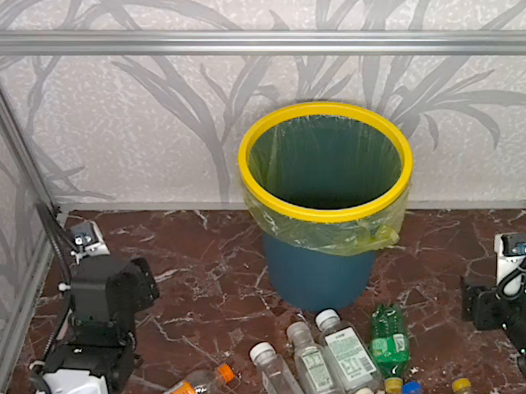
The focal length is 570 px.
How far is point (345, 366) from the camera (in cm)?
94.6
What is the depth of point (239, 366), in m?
0.995
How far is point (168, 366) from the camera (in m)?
0.996
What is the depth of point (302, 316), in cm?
105.9
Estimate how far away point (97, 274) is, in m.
0.645
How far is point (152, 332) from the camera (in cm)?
105.0
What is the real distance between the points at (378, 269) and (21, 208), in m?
0.757
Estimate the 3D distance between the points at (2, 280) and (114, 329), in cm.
58.9
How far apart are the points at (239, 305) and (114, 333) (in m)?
0.445
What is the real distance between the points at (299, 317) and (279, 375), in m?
0.131
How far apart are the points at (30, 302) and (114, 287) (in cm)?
56.2
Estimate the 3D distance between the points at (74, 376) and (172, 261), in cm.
57.3
